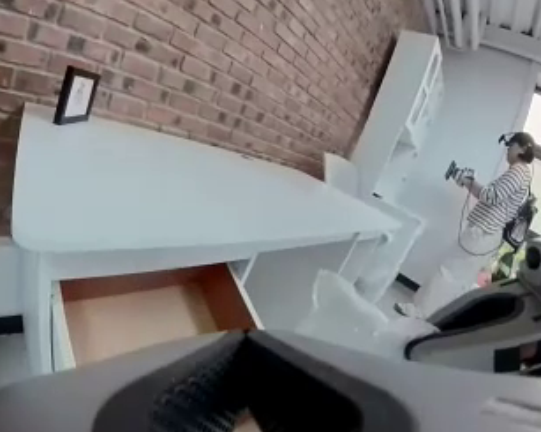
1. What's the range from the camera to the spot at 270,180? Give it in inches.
30.1 in
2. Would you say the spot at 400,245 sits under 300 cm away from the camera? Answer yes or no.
Yes
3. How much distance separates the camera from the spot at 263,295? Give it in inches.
42.8 in
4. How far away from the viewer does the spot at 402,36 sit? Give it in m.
1.562 m
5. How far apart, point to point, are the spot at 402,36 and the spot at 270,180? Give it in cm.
168.7 cm
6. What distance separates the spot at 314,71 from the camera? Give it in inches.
47.6 in
